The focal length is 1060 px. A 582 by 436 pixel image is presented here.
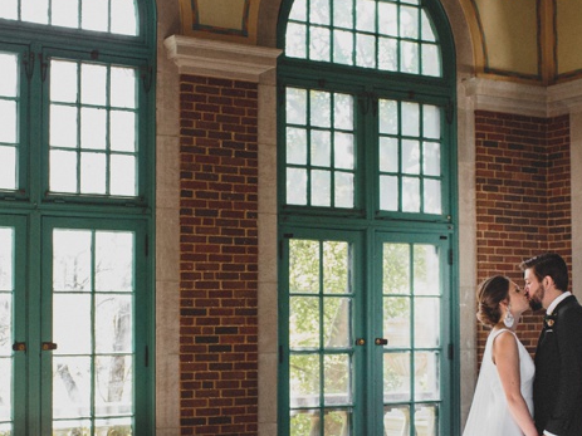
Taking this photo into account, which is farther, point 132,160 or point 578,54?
point 578,54

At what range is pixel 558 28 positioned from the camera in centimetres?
979

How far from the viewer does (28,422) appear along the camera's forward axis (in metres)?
7.26

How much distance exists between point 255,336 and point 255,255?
616 millimetres

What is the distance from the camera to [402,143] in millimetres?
9108

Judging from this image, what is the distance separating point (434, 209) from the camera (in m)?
9.21

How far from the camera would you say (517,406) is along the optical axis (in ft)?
16.5

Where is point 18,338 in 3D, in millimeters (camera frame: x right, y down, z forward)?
(-1871, 829, 7283)

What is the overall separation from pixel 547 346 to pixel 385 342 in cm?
368

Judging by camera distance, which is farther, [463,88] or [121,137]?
[463,88]

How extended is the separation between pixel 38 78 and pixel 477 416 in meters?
4.09

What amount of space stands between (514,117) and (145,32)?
3.53 metres

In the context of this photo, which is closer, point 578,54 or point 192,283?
point 192,283

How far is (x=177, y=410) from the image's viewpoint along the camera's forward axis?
772cm

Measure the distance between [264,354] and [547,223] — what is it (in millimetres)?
3146

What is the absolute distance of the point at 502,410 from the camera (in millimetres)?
5088

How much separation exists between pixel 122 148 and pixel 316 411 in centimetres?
256

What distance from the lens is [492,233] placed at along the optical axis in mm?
9406

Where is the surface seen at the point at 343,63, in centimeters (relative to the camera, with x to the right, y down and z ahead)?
(44, -127, 887)

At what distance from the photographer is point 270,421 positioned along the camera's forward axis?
809 cm

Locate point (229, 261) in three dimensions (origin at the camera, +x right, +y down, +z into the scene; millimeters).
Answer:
(-465, 335, 8046)
